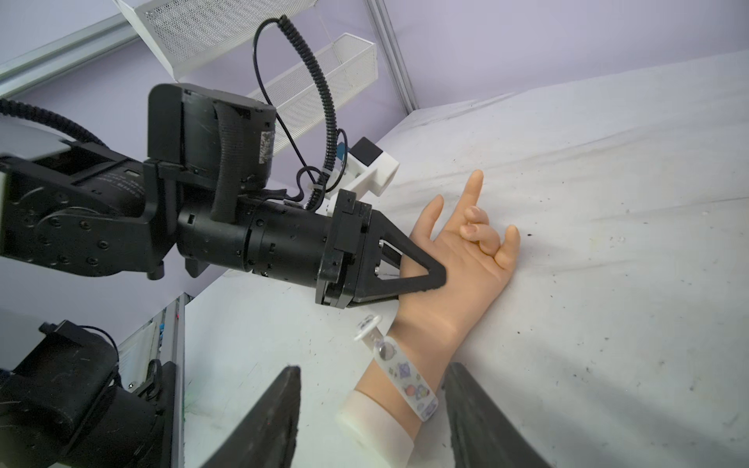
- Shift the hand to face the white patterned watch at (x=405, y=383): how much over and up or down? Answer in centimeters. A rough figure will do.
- right by 2 cm and down by 6 cm
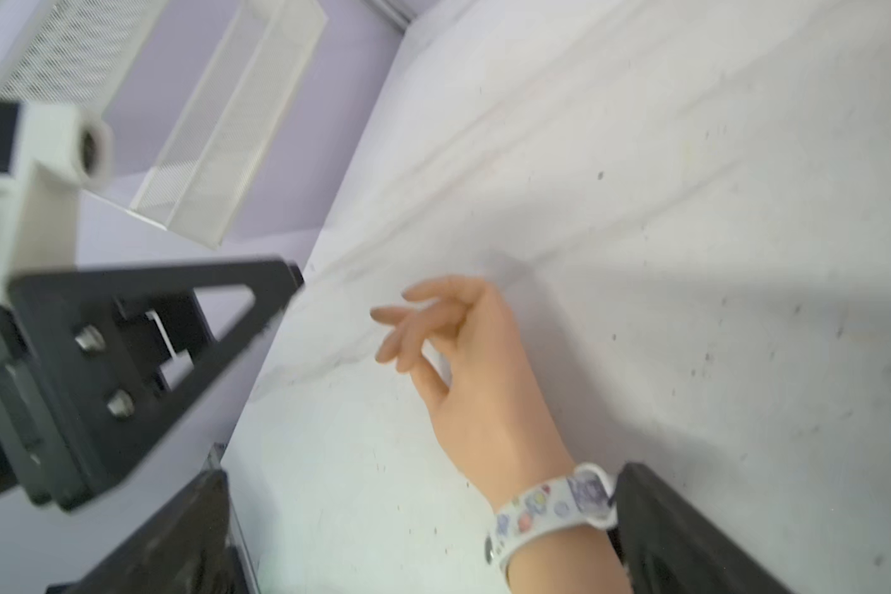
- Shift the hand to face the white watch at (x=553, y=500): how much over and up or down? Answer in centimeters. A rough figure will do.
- right by 5 cm and down by 7 cm
